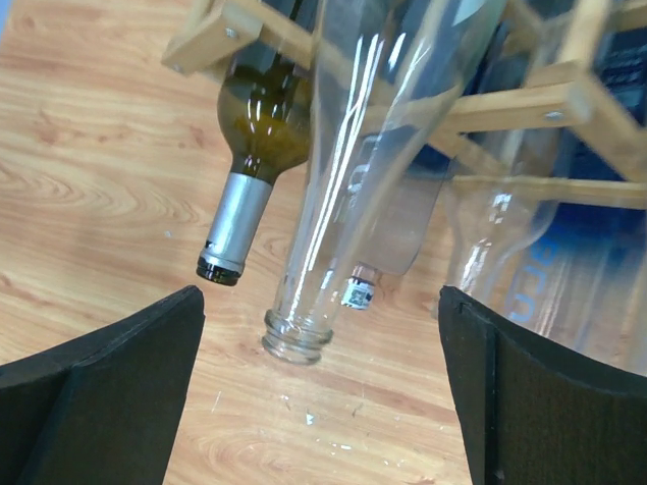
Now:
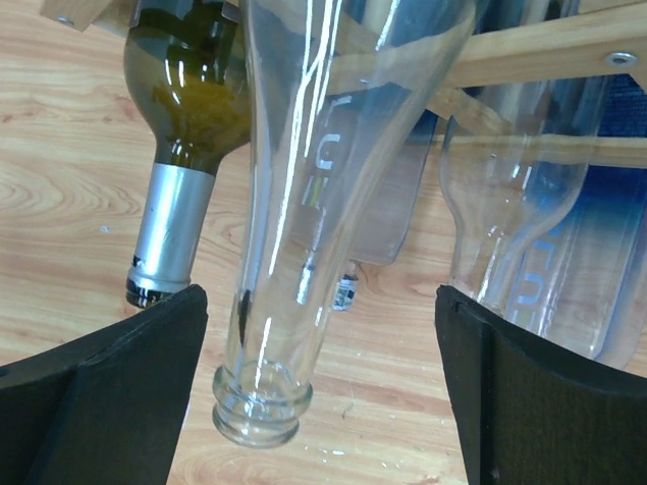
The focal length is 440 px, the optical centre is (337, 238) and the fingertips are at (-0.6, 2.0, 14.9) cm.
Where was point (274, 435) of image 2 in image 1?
[303, 356]
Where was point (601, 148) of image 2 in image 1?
[570, 187]
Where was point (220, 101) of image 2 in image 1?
[283, 132]
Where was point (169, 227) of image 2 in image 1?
[235, 220]
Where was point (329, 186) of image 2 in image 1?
[355, 204]
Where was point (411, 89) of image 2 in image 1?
[418, 129]
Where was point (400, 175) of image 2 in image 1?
[417, 206]
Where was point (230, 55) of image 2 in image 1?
[293, 101]
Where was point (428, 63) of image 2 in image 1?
[431, 113]
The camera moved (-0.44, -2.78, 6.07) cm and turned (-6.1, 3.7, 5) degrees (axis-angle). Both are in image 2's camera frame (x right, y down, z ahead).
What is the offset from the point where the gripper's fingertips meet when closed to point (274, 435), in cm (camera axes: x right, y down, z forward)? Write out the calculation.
Same point in image 1: (303, 356)
Lens distortion: small
Without the rotation = (303, 356) rotated by (6.1, -3.7, -5) degrees = (284, 311)
Shift in y = 311 - 435 = -124 px
Pixels from centre = 311 - 238 = 73 px
Depth = (focal length * move down - pixels from centre * move ahead) / shift = (440 * (-2.78) - 73 * 6.07) / (-124) = (-1223.2 - 443.11) / (-124) = -1666.31 / (-124) = 13.4 cm
Right of the camera = (x - centre x) * depth / focal length = (274 - 337) * 13.4 / 440 = -1.9 cm
Down from the camera = (y - centre y) * depth / focal length = (435 - 238) * 13.4 / 440 = 6.0 cm
Offset = (right, down, depth) - fingertips = (-1.9, 6.0, 13.4) - (-0.6, 2.0, 14.9) = (-1.3, 4.0, -1.5) cm
Would the fingertips close on that exact spot? maybe
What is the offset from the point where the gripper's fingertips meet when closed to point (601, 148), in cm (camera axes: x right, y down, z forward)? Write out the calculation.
Same point in image 1: (570, 187)
Lens distortion: small
Without the rotation = (570, 187) rotated by (6.1, -3.7, -5) degrees = (532, 122)
Shift in x = 532 - 601 = -69 px
Pixels from centre = 532 - 337 = 195 px
Depth = (focal length * move right - pixels from centre * move ahead) / shift = (440 * (-0.44) - 195 * 6.07) / (-69) = (-193.6 - 1183.65) / (-69) = -1377.25 / (-69) = 20.0 cm
Right of the camera ≈ 12.2 cm
Down from the camera ≈ -4.1 cm
Offset = (right, down, depth) - fingertips = (12.2, -4.1, 20.0) - (-0.6, 2.0, 14.9) = (12.8, -6.1, 5.1) cm
Would the fingertips close on that exact spot? no
